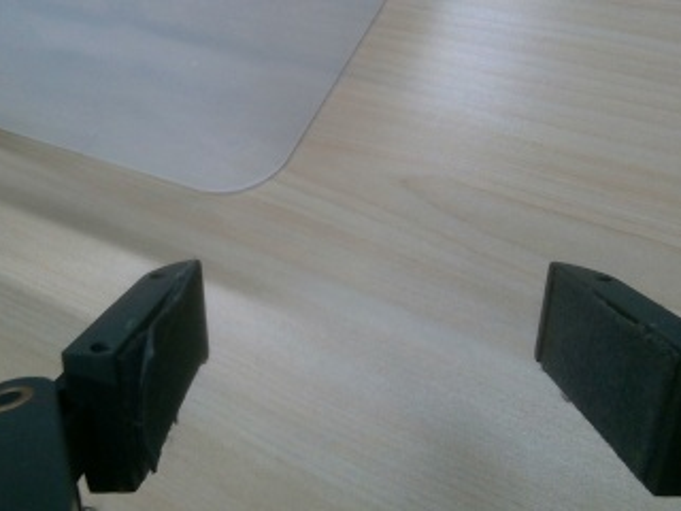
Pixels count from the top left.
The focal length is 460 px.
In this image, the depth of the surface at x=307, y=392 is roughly 0.146 meters.
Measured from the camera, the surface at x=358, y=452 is 0.136 meters away.
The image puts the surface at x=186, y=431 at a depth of 0.142 meters.
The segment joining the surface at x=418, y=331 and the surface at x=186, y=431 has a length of 0.080 meters.
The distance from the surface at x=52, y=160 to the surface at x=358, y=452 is 0.184 meters.
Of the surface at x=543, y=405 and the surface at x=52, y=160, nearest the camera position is the surface at x=543, y=405.
